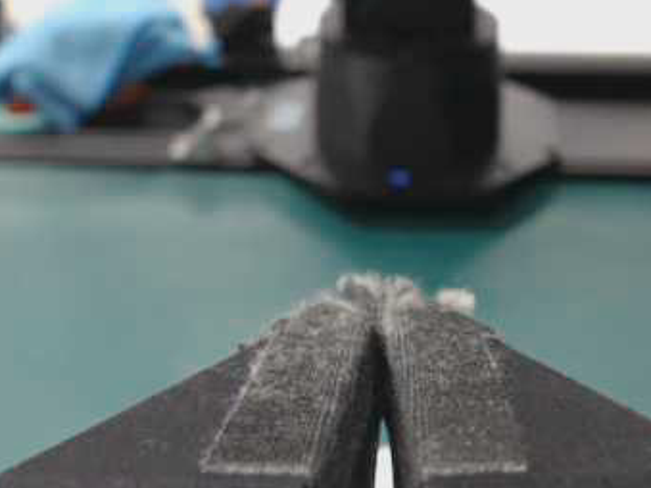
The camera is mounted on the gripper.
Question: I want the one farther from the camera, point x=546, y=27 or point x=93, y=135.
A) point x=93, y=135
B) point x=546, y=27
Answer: B

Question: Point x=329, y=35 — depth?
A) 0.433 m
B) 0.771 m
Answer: B

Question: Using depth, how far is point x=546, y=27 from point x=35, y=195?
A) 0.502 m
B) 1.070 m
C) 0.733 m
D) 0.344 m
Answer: A

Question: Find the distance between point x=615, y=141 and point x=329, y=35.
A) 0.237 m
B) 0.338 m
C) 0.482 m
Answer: A

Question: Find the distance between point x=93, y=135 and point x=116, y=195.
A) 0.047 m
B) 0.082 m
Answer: B

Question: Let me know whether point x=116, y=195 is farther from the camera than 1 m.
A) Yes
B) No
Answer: B

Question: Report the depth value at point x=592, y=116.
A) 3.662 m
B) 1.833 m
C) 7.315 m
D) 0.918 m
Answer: D

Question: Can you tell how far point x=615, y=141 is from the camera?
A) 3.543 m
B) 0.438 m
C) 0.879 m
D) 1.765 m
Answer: C

